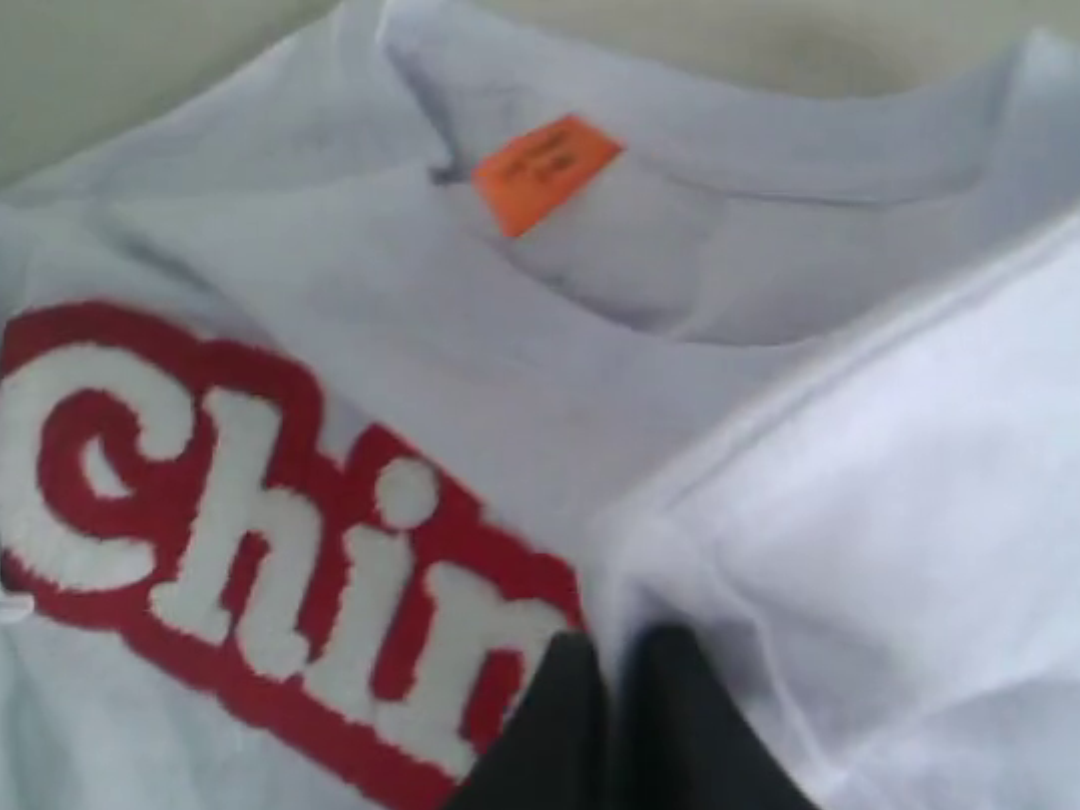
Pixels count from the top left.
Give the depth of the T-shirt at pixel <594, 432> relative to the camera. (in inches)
8.3 in.
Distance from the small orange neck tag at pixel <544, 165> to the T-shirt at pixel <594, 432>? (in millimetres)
66 mm.
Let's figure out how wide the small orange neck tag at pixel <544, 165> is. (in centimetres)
1.8 cm.
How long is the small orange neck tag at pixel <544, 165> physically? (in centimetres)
3.2 cm.
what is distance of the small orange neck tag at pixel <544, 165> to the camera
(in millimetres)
230 mm.
